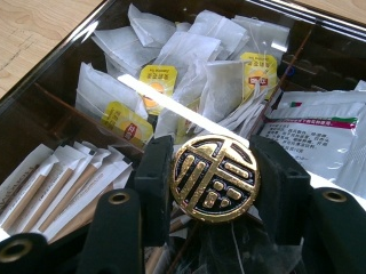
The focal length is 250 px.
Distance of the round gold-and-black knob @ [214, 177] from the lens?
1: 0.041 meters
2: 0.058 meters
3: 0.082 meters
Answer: 3: 0.082 meters
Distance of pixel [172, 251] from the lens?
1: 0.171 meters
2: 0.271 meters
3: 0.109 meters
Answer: 3: 0.109 meters
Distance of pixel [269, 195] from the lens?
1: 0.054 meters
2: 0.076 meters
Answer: 2: 0.076 meters
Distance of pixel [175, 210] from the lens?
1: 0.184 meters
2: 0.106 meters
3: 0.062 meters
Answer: 2: 0.106 meters
